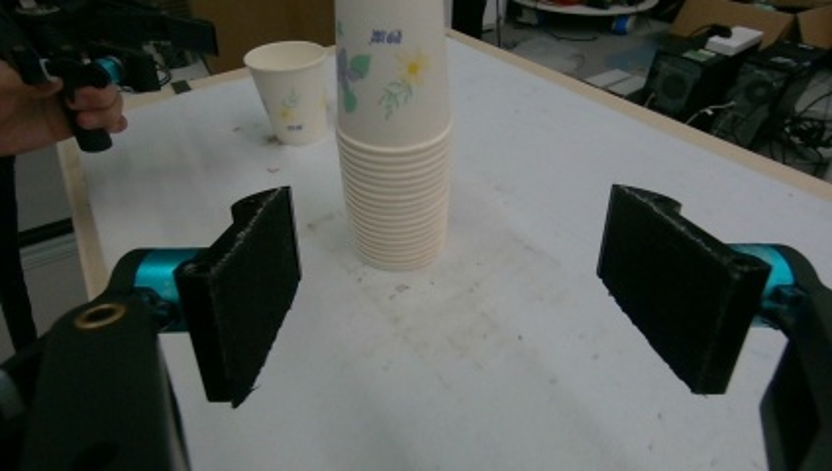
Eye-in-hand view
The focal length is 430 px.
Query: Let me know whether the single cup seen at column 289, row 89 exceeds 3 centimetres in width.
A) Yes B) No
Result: A) Yes
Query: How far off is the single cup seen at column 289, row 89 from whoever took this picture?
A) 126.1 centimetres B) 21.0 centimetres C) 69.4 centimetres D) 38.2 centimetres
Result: D) 38.2 centimetres
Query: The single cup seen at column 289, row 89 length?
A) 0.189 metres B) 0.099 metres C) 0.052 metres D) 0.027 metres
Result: B) 0.099 metres
